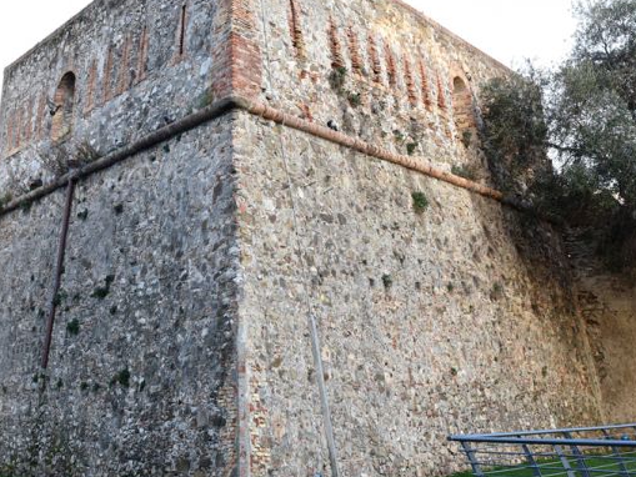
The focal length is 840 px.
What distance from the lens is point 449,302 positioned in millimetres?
14734

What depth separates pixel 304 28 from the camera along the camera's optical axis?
44.1ft

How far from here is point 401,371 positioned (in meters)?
12.9

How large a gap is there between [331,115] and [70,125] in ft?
17.4

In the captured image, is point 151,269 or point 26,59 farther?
point 26,59

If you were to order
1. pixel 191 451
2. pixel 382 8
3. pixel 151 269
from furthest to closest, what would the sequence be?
1. pixel 382 8
2. pixel 151 269
3. pixel 191 451

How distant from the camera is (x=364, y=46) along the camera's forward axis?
1477 centimetres

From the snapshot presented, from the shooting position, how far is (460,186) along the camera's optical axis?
16421mm

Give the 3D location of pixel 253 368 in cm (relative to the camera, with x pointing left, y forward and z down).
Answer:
(81, 1035, 161)

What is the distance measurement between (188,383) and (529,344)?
8.09m

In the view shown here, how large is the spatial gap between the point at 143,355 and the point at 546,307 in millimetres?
9288

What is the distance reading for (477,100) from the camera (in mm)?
18014

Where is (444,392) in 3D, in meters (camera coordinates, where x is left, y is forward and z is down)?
(-1.98, 13.64, 2.45)

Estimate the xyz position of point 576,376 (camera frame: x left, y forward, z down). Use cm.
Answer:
(-519, 1761, 279)

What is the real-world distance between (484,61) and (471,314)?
254 inches

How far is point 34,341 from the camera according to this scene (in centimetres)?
1453

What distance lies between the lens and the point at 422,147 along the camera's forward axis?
1559cm

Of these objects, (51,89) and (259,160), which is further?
(51,89)

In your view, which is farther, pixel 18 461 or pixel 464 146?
pixel 464 146

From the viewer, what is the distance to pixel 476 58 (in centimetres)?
1861

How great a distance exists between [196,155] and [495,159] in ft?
25.8

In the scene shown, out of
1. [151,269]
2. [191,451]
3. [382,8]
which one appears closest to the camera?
[191,451]

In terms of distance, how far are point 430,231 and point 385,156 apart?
5.36 feet
